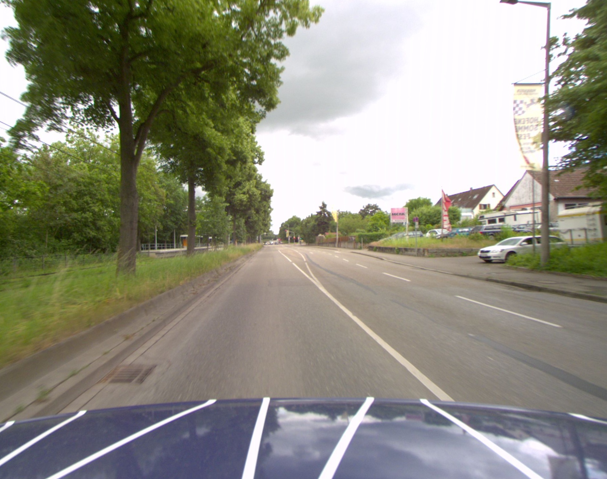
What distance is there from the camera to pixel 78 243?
27.3 meters

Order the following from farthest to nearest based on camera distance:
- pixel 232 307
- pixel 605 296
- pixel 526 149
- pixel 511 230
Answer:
1. pixel 511 230
2. pixel 526 149
3. pixel 605 296
4. pixel 232 307

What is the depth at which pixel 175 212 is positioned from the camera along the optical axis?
5250cm

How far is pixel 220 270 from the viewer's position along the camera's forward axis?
49.6ft

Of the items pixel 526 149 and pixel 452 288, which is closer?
pixel 452 288

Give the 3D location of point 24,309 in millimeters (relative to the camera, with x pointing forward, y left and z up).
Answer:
(4520, 4634, -1155)

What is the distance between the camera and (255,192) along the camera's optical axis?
2983 centimetres

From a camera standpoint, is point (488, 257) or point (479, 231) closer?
point (488, 257)

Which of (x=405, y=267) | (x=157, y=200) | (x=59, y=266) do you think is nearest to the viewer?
(x=405, y=267)

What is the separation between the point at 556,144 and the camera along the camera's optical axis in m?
15.3

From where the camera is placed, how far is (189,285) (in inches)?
356

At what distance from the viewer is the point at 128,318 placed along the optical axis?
5.17 metres

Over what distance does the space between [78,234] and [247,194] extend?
649 inches

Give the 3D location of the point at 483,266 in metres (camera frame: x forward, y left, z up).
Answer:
(17.58, -9.37, -1.46)

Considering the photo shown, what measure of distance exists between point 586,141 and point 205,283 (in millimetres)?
15979

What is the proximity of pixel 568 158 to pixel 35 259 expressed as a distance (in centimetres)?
3132

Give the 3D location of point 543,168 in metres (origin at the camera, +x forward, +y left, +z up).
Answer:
(14.15, -9.80, 2.94)

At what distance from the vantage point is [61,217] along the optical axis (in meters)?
25.2

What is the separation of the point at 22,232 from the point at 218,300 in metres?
22.9

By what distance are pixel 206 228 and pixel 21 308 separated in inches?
827

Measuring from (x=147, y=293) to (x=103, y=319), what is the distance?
7.57 ft

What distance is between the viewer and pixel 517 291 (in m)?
10.7

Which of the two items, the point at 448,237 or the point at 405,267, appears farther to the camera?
the point at 448,237
